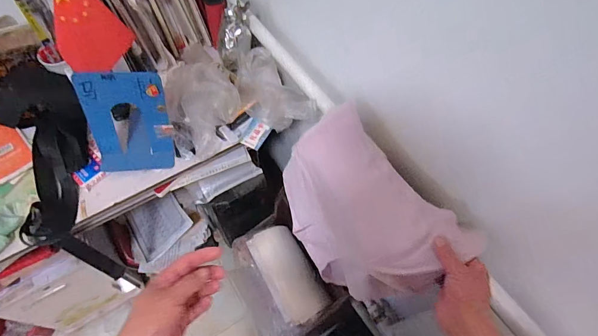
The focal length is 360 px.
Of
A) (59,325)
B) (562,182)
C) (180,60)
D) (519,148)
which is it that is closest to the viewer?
(562,182)

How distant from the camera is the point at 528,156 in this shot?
2.086 ft

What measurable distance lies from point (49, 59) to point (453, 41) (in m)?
0.888

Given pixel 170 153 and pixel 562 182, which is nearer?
pixel 562 182

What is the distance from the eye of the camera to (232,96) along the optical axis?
0.841 meters

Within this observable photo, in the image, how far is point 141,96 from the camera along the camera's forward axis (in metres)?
0.725

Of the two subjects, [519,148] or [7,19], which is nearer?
[519,148]

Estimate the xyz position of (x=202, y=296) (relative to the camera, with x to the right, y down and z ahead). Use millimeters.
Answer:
(-123, 163, 450)

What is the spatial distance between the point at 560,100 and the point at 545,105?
0.028 m

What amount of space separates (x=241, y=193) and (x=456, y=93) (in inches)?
23.98

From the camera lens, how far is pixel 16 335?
1.227 metres

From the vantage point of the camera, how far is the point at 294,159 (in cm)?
70.1

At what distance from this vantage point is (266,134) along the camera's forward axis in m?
0.879

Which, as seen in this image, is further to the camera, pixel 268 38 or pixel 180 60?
pixel 180 60

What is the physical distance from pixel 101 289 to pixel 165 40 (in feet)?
2.946

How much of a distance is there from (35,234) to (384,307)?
93.3 cm

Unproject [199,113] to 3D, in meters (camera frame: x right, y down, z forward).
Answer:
(-0.229, -0.126, 0.826)

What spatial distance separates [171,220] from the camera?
1.270 metres

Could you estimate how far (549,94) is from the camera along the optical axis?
58.6 cm

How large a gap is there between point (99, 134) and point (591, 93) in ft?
2.834

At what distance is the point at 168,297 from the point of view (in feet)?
1.278

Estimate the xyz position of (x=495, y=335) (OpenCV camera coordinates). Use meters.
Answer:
(0.242, 0.206, 0.450)

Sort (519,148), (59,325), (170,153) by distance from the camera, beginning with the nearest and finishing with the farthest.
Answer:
(519,148) → (170,153) → (59,325)
